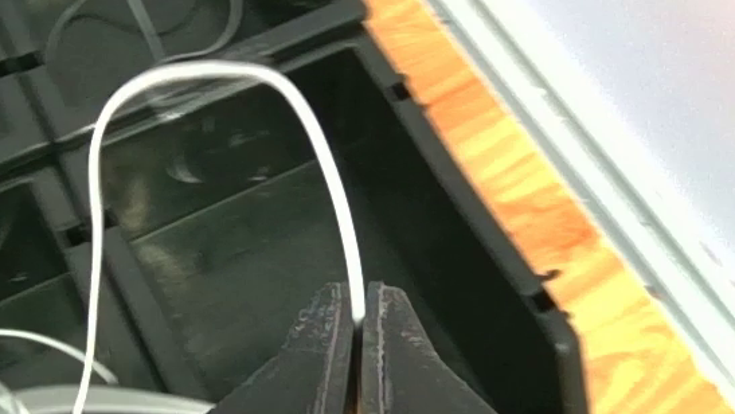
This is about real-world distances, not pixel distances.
- What's the distance between the spot at (707,105) and the spot at (6,47)?
- The real-world distance between the spot at (707,105) and the spot at (6,47) is approximately 29.4 centimeters.
- What's the distance between the spot at (442,190) and the spot at (734,36)?
- The real-world distance between the spot at (442,190) and the spot at (734,36) is approximately 15.6 centimeters.
- What's the distance between the spot at (403,101) and the spot at (129,65)?
- The real-world distance between the spot at (403,101) and the spot at (129,65) is approximately 14.1 centimeters.
- hey which is further back, the spot at (734,36) or the spot at (273,393)
- Out of the spot at (734,36) and the spot at (273,393), the one further from the camera is the spot at (734,36).
- Guess how far the spot at (442,190) is from the lens.
- The image puts the spot at (442,190) at a depth of 29.7 centimeters.
- How far does the spot at (129,65) lie from the point of view of this shot?
- The camera is separated from the spot at (129,65) by 38.5 centimeters.
- What's the camera depth reading for the spot at (6,47)?
- The scene depth at the spot at (6,47) is 29.1 centimeters.
- How far from the camera would you say the spot at (707,105) is?
- From the lens, the spot at (707,105) is about 39.3 centimeters away.
